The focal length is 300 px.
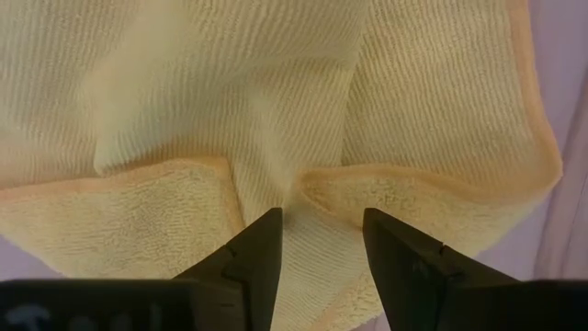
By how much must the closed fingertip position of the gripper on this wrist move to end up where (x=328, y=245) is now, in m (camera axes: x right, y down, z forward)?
(0.003, 0.014, 0.014)

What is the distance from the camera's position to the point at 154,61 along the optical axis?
3.90 inches

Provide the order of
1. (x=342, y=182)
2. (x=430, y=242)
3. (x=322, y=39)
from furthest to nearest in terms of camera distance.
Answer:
(x=342, y=182) > (x=322, y=39) > (x=430, y=242)

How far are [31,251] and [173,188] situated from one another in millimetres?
78

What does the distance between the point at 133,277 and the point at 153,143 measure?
0.258 feet

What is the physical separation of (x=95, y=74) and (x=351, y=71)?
9.7cm

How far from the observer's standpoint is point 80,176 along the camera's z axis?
13.3 centimetres

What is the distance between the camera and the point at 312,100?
109 mm

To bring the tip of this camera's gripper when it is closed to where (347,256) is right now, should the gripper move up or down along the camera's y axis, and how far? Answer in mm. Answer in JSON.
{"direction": "down", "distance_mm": 19}

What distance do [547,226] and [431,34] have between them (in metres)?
0.105

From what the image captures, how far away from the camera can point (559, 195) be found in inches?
5.10

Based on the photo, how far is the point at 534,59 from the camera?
11.0cm

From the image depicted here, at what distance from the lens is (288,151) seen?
4.62 inches

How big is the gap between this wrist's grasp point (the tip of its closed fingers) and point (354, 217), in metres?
0.019

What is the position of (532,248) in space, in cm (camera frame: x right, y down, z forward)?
(11.2, 3.9, 14.0)

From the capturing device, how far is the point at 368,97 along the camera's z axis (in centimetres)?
11.2

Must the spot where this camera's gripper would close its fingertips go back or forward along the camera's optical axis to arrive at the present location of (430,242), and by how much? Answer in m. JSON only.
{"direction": "back", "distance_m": 0.033}

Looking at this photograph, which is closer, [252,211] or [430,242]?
[430,242]

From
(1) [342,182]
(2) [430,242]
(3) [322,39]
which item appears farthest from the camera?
(1) [342,182]

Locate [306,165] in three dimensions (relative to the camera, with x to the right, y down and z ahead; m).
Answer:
(0.004, -0.001, 0.119)

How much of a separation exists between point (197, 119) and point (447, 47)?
0.309ft

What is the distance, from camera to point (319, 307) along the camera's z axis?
0.442 feet

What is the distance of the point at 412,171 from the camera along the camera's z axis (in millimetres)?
121

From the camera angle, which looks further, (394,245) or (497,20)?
(497,20)

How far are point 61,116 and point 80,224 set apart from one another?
0.158ft

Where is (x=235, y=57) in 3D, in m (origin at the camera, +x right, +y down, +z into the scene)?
(-0.020, -0.036, 0.097)

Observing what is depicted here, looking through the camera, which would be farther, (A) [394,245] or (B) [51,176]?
(B) [51,176]
